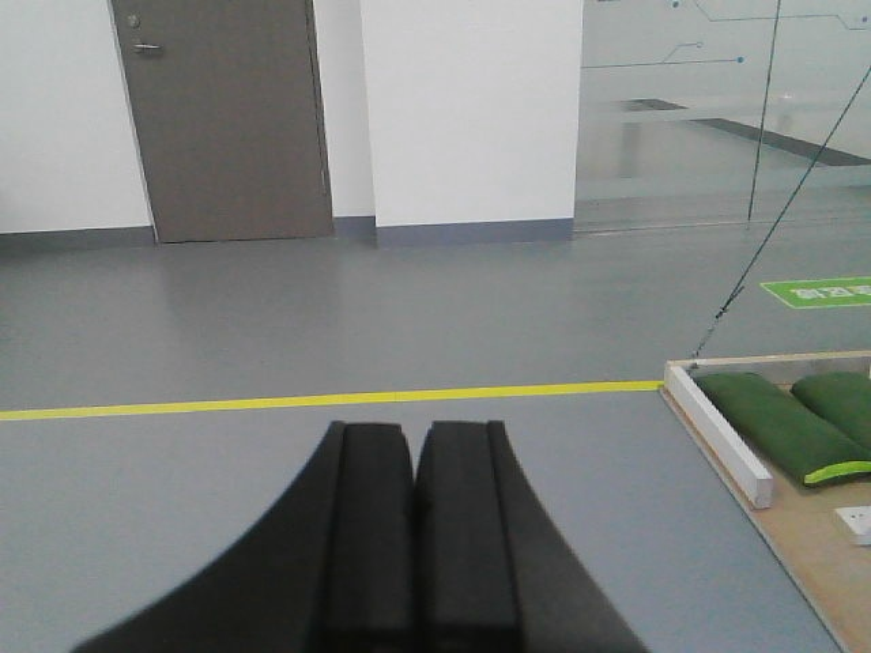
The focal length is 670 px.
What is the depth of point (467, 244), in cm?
329.1
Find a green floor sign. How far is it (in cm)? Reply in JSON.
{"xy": [819, 291], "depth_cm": 253.8}
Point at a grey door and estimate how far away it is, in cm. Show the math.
Position in the image: (225, 114)
Edge pixels: (134, 125), (323, 109)
Span in the image = √((323 - 134)² + (125 - 109)²) = 190 px
Real span ≈ 91.7 cm
Depth = focal length · real span / span in the image = 670 · 91.7 / 190 = 323.4 cm
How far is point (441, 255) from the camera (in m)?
3.142
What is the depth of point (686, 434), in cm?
170.1
